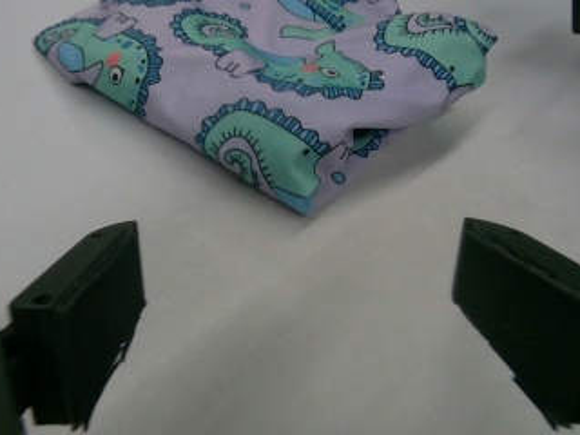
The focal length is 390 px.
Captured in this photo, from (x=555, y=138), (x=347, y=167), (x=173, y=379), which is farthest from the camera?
(x=555, y=138)

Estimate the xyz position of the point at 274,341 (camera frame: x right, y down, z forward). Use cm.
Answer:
(-0.6, 4.3, 13.6)

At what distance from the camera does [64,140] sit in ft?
0.61

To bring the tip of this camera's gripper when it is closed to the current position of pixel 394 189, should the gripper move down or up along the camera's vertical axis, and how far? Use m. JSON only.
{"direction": "up", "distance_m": 0.021}

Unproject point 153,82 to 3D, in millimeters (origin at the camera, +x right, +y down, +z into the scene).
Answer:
(-65, -64, 181)

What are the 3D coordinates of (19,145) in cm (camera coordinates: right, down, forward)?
(-13.2, -3.5, 18.0)

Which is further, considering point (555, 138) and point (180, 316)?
point (555, 138)

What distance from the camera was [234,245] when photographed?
159mm

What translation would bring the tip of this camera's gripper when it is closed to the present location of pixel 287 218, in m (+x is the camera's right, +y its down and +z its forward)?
(-0.001, -0.007, 0.057)

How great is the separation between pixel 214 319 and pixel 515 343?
91mm

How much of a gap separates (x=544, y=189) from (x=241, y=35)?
17.4 centimetres

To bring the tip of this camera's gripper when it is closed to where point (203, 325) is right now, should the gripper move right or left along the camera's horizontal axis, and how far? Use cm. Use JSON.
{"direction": "left", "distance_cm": 3.0}

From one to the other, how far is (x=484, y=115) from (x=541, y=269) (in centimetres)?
18.6

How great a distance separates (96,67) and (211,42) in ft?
0.20

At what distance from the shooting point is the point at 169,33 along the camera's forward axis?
0.649 feet

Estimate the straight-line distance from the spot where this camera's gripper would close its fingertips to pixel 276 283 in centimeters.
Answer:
4.1

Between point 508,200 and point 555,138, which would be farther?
point 555,138

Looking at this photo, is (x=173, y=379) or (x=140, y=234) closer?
(x=173, y=379)

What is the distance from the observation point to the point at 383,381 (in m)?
0.13

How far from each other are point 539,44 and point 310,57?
0.21 metres

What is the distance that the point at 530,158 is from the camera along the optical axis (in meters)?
0.22

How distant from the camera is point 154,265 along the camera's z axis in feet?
0.49

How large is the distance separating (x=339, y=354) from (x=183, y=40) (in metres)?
0.16

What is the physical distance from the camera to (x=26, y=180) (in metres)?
0.17

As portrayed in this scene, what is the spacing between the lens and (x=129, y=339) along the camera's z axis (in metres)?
0.09

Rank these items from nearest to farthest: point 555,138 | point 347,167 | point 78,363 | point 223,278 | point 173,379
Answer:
point 78,363 < point 173,379 < point 223,278 < point 347,167 < point 555,138

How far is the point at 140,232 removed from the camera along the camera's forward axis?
157mm
